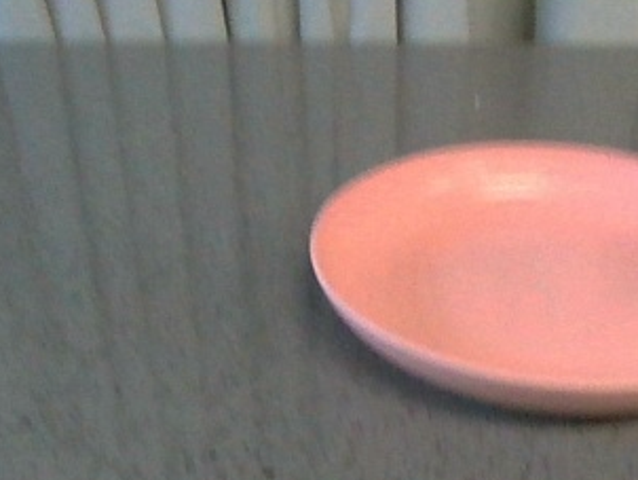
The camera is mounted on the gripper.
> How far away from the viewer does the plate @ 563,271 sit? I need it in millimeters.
350 millimeters
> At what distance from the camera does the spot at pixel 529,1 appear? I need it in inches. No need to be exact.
29 inches
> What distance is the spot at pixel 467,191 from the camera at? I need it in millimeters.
403 millimeters
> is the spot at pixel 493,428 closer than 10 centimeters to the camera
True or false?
false
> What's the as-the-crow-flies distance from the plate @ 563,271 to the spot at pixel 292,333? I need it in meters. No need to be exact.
0.12 meters
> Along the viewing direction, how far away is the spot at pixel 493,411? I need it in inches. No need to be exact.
11 inches
